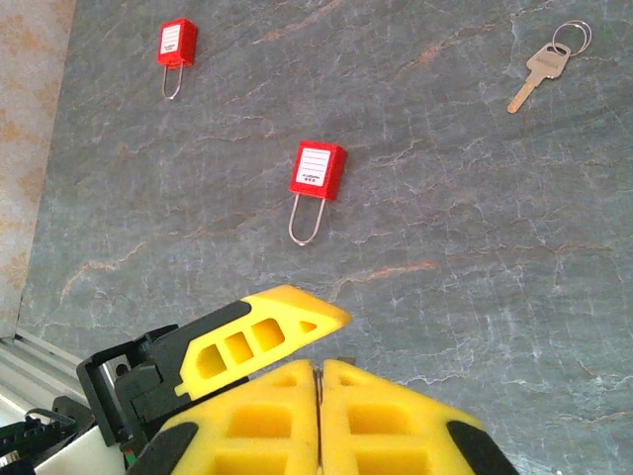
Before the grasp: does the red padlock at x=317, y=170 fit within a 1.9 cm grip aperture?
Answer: no
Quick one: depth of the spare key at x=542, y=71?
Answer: 27 cm
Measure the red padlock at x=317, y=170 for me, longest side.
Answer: 9 cm
